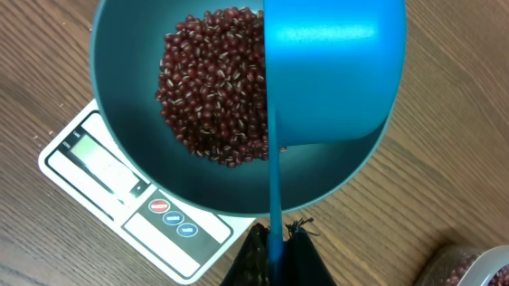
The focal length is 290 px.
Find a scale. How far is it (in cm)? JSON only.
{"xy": [182, 235], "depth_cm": 22.9}
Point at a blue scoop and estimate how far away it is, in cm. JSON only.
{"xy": [336, 12], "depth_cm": 9.2}
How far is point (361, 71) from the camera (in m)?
0.097
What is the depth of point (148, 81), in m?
0.193
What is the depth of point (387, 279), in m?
0.283
